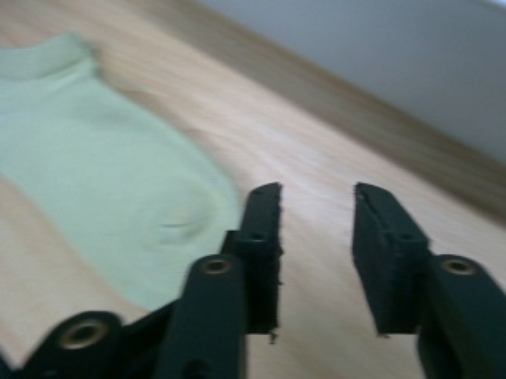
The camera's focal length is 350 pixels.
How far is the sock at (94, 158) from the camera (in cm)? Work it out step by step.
True size ≈ 7.4 cm
Endpoints: (47, 215), (139, 106)
Size in the image = sqrt((139 - 47)^2 + (215 - 106)^2) = 143 px
Depth = focal length * true size / size in the image = 350 * 7.4 / 143 = 18.1 cm
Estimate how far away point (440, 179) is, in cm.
15.0
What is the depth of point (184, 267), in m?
0.156
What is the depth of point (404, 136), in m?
0.159
